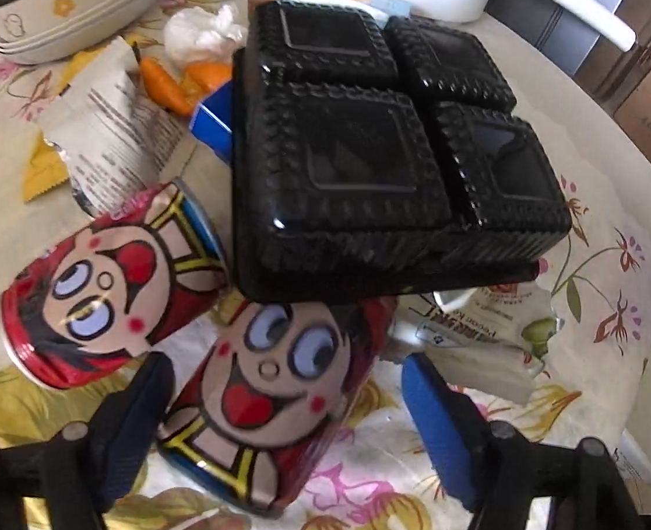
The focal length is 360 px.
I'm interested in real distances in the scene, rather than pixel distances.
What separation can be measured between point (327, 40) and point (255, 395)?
0.108 meters

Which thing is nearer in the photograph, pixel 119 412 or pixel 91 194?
pixel 119 412

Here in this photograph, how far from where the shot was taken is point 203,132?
0.456ft

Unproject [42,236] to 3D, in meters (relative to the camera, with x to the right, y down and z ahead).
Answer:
(-0.143, -0.015, 0.140)

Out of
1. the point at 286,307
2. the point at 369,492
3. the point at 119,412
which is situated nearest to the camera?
the point at 119,412

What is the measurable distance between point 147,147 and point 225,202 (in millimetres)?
47

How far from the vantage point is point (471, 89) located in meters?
0.108

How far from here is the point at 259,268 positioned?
0.096 m

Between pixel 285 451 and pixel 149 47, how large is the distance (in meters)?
0.265

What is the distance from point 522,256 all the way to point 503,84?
6.6 centimetres

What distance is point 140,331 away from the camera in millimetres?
98

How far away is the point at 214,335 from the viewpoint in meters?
0.141

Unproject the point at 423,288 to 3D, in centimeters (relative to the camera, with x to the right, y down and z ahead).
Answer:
(3.1, 0.7, 10.9)

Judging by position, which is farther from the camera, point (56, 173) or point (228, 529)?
point (56, 173)

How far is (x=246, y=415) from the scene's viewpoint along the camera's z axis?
3.32 inches

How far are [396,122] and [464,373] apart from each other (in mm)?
101

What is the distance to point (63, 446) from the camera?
56mm

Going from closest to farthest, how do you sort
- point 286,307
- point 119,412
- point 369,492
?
point 119,412 → point 286,307 → point 369,492

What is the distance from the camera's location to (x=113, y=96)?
0.433 ft

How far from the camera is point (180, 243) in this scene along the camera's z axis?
105 mm

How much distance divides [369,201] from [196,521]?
0.434 feet

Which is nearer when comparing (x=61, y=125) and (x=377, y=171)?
(x=377, y=171)

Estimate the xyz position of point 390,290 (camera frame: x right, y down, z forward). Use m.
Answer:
(0.019, 0.007, 0.104)
